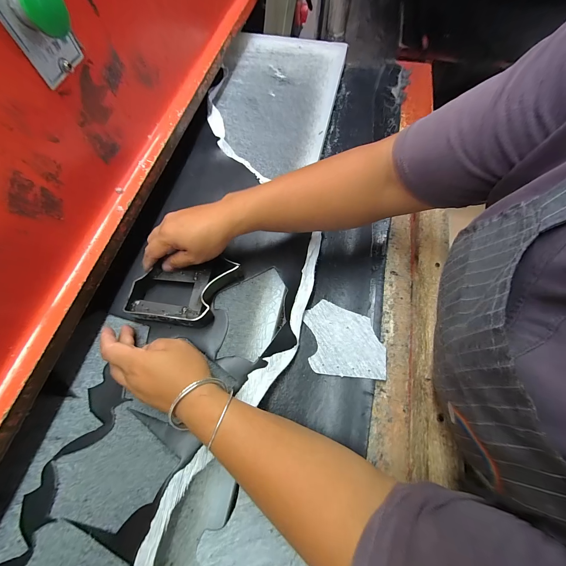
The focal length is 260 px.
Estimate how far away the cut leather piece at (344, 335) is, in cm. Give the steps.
Edge pixels: (308, 358), (386, 358)
Physical size: about 11.1 cm
Size in the image = 386 - 308 = 78 px
Depth = focal length * physical size / size in the image = 260 * 11.1 / 78 = 37.0 cm
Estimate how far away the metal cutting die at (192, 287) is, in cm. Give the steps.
Edge pixels: (132, 284), (242, 273)
Physical size: about 15.1 cm
Size in the image = sqrt((242 - 132)^2 + (284 - 273)^2) = 111 px
Depth = focal length * physical size / size in the image = 260 * 15.1 / 111 = 35.4 cm
